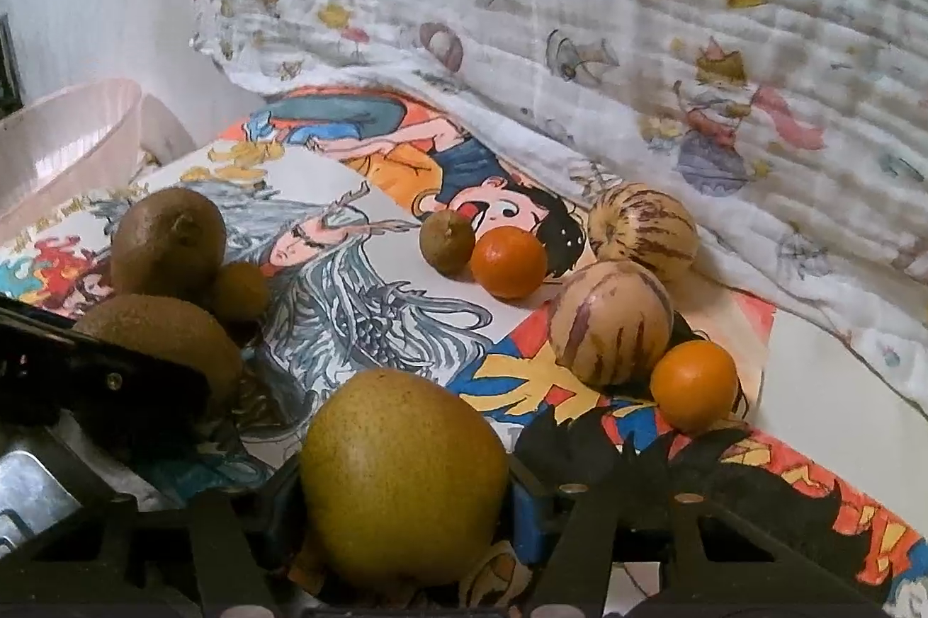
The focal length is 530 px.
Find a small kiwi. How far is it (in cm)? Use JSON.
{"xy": [446, 238], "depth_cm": 24.1}
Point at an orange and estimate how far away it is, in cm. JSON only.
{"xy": [694, 386], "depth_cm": 17.2}
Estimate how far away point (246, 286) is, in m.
0.218
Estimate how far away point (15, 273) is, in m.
0.238
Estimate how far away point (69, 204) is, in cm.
27.4
